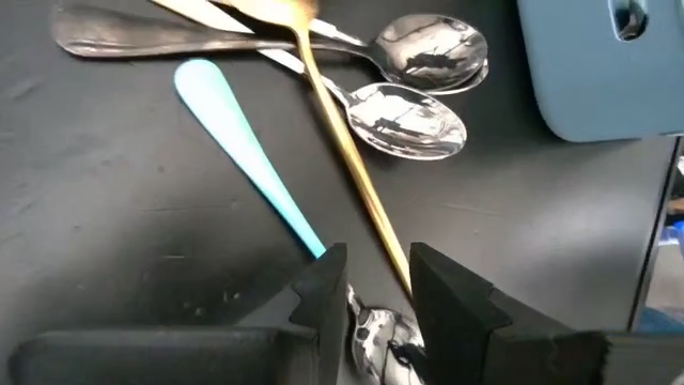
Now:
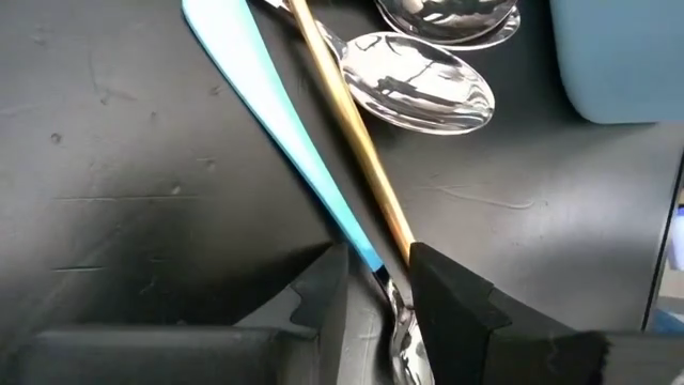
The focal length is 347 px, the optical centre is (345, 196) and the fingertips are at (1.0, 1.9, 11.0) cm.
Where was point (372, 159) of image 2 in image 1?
[364, 179]
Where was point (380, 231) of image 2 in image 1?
[373, 238]
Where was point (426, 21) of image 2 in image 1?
[408, 74]
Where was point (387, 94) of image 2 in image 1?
[380, 131]
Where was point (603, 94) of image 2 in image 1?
[574, 120]
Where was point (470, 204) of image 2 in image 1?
[460, 213]
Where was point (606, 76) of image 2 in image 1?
[574, 106]
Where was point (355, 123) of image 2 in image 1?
[351, 152]
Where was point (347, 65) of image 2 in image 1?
[353, 112]
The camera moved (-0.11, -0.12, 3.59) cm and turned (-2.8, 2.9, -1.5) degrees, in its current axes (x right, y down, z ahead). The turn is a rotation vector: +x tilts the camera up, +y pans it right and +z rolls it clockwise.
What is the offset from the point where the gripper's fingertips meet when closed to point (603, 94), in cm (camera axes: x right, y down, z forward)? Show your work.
In image 1: (574, 120)
Lens distortion: small
Without the rotation = (574, 120) rotated by (2.8, -2.9, 1.5) degrees = (554, 110)
Disparity in x = 554 - 603 = -49 px
Pixels from centre = 554 - 345 = 209 px
Depth = (focal length * move right - pixels from centre * move ahead) / disparity = (347 * (-0.11) - 209 * 3.59) / (-49) = (-38.17 - 750.31) / (-49) = -788.48 / (-49) = 16.1 cm
Right of the camera = (x - centre x) * depth / focal length = (603 - 345) * 16.1 / 347 = 12.0 cm
Down from the camera = (y - centre y) * depth / focal length = (94 - 196) * 16.1 / 347 = -4.7 cm
From the fingertips = (right, down, depth) - fingertips = (12.0, -4.7, 16.1) - (1.0, 1.9, 11.0) = (11.0, -6.6, 5.1) cm
Between the fingers? no
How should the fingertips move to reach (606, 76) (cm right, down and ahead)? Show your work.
In image 1: (574, 106)
Lens distortion: small
Without the rotation = (574, 106) rotated by (2.8, -2.9, 1.5) degrees = (555, 97)
Disparity in x = 555 - 606 = -51 px
Pixels from centre = 555 - 345 = 210 px
Depth = (focal length * move right - pixels from centre * move ahead) / disparity = (347 * (-0.11) - 210 * 3.59) / (-51) = (-38.17 - 753.9) / (-51) = -792.07 / (-51) = 15.5 cm
Right of the camera = (x - centre x) * depth / focal length = (606 - 345) * 15.5 / 347 = 11.7 cm
Down from the camera = (y - centre y) * depth / focal length = (76 - 196) * 15.5 / 347 = -5.4 cm
From the fingertips = (right, down, depth) - fingertips = (11.7, -5.4, 15.5) - (1.0, 1.9, 11.0) = (10.7, -7.3, 4.5) cm
Between the fingers? no
